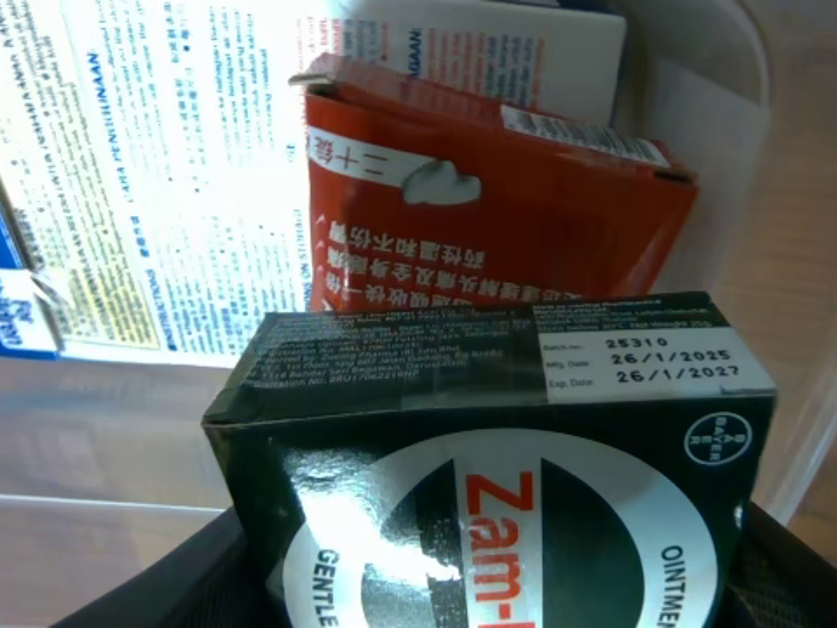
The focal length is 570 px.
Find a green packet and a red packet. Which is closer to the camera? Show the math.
Green packet: pixel (489, 459), depth ≈ 6.6 cm
Red packet: pixel (492, 203), depth ≈ 10.8 cm
Compare the depths: 6.6 < 10.8
Closer to the camera: green packet
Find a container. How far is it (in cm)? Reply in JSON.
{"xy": [822, 102], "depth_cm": 15.2}
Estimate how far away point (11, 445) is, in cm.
21.4
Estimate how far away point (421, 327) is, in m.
0.08
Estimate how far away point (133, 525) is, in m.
0.24
